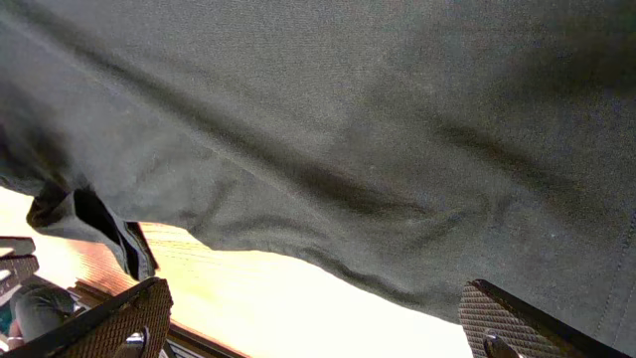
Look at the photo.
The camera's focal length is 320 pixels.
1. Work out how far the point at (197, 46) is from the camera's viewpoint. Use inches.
approximately 7.1 in
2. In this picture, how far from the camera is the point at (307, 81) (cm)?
approximately 16.1 cm
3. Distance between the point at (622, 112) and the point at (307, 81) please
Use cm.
approximately 12.4 cm
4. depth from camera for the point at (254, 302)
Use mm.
approximately 294 mm
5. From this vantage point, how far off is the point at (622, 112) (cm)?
approximately 11.1 cm
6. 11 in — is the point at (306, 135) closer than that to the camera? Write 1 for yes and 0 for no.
1
